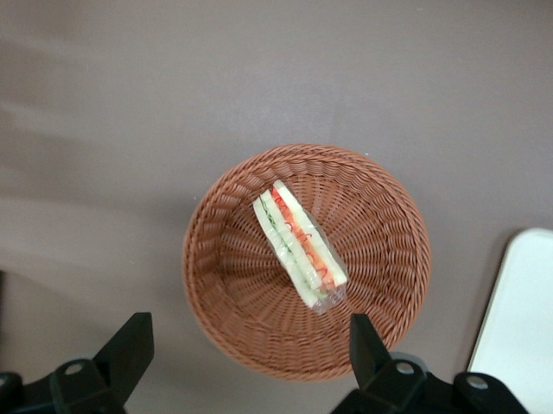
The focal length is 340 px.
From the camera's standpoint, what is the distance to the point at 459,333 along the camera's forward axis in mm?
462

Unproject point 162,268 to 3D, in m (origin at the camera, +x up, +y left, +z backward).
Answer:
(-0.078, 0.158, -0.453)

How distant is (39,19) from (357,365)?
515mm

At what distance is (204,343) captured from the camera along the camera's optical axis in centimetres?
46.9

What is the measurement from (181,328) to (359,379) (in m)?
0.390

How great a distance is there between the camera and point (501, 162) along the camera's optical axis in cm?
42.6

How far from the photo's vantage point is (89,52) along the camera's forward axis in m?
0.411

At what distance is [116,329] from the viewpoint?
1.535 feet

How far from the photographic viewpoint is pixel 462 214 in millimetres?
437

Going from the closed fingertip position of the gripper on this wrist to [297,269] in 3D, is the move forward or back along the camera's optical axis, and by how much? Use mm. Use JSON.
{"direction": "forward", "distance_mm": 175}

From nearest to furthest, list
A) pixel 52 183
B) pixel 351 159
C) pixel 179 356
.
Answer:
pixel 351 159, pixel 52 183, pixel 179 356

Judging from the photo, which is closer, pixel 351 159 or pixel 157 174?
pixel 351 159

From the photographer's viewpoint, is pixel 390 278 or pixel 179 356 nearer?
pixel 390 278

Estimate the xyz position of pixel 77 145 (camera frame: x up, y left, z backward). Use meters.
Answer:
(0.085, 0.259, -0.429)

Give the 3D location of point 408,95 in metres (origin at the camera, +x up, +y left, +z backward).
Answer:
(0.145, -0.161, -0.415)

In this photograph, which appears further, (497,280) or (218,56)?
(497,280)

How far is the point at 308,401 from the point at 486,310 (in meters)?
0.281

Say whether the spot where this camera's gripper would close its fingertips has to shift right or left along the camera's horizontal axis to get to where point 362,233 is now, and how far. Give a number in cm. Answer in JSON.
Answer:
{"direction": "right", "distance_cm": 11.8}

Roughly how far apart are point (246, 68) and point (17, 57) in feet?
0.928

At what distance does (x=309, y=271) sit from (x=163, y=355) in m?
0.283

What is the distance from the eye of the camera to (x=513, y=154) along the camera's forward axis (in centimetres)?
42.4

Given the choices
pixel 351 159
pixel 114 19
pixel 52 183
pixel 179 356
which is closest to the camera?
pixel 351 159

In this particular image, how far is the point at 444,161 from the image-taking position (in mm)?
427

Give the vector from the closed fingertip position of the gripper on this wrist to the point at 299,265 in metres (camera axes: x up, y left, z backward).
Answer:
(-0.001, -0.033, -0.173)

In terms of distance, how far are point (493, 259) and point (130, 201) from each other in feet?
1.606

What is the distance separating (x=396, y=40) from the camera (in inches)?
15.96

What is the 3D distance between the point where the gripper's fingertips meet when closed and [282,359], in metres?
0.299
